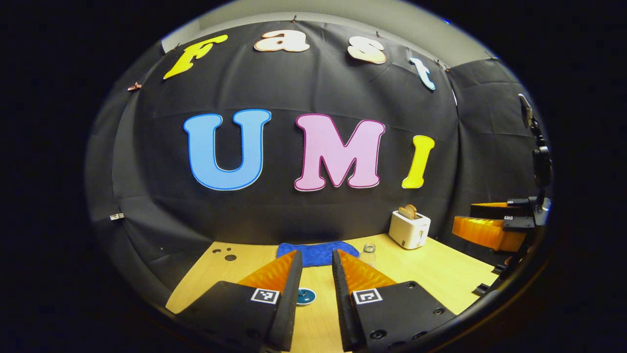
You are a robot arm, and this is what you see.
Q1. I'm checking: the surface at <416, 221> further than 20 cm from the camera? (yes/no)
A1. yes

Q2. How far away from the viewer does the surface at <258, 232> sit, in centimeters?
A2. 61.1 cm

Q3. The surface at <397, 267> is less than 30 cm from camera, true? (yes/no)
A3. no

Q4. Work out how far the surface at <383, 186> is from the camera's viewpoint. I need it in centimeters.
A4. 63.6 cm

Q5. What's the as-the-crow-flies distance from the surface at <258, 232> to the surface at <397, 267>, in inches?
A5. 23.8 in

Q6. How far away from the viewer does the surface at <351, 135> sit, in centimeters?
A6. 55.7 cm

